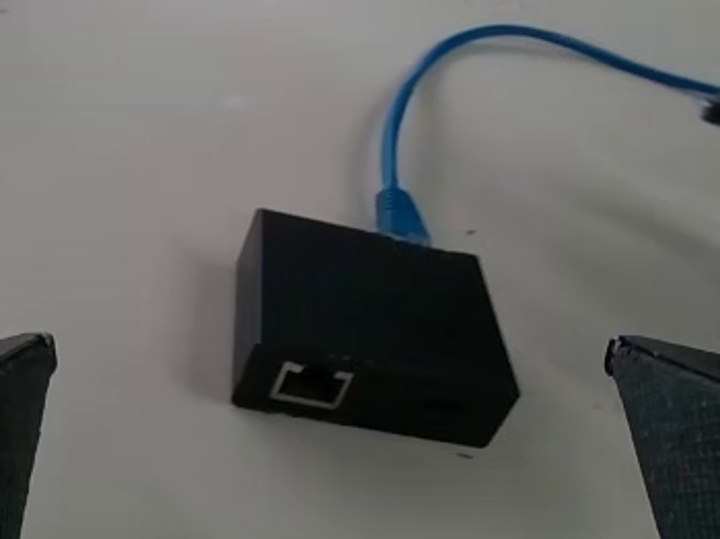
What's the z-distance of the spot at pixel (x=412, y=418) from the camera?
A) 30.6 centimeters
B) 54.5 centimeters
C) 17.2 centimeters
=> C)
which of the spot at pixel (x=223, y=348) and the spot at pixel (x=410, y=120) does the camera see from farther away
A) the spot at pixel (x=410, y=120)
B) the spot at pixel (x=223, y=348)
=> A)
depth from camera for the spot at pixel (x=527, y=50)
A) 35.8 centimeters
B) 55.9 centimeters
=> A)
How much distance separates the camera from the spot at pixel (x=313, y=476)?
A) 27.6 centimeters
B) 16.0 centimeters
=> B)
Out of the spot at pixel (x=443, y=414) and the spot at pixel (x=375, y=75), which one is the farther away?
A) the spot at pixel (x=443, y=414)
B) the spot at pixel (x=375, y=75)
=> B)
